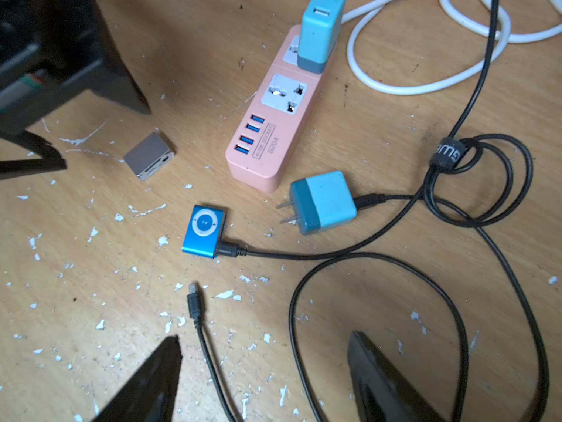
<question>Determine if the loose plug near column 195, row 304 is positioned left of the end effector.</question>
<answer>yes</answer>
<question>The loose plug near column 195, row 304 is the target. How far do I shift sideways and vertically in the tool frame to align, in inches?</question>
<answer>Move the gripper 2.0 inches to the left and 2.6 inches down.</answer>
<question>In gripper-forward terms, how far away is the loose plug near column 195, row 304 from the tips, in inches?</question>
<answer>3.2 inches or so.</answer>
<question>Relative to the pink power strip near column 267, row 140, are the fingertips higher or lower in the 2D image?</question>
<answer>The fingertips are lower in the 2D image.</answer>
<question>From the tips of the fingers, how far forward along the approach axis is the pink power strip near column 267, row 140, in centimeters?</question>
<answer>Estimated 15.2 centimeters.</answer>
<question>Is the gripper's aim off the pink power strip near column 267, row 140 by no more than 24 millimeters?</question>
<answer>no</answer>
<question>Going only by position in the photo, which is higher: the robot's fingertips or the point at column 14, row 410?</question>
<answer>The robot's fingertips are higher in the photo.</answer>
